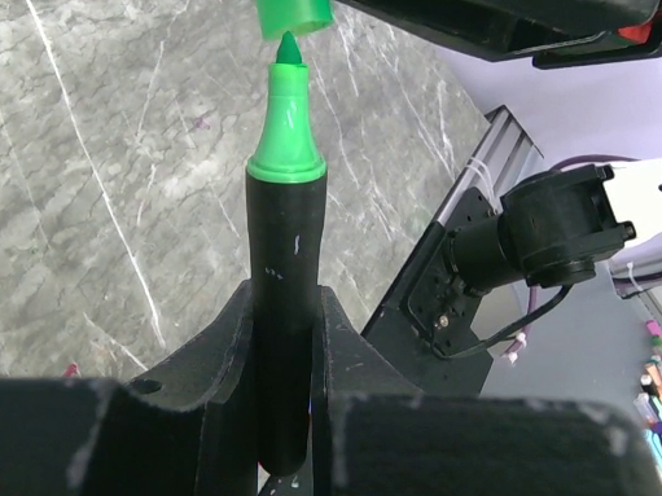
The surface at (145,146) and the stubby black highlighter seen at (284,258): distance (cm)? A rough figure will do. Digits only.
27
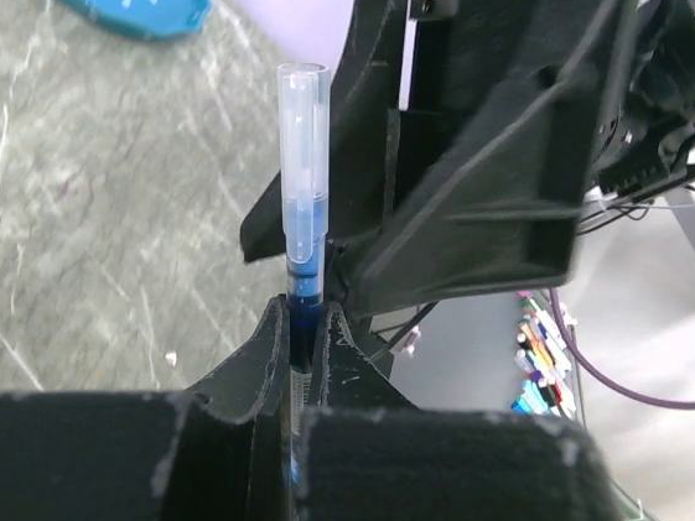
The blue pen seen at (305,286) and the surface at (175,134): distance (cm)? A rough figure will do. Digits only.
35
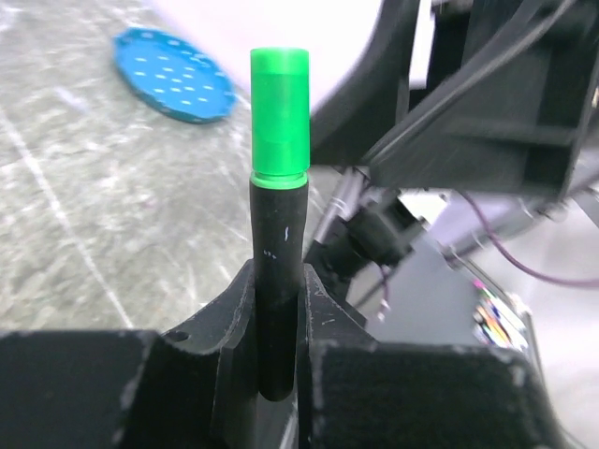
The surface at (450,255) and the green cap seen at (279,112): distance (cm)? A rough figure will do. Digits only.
78
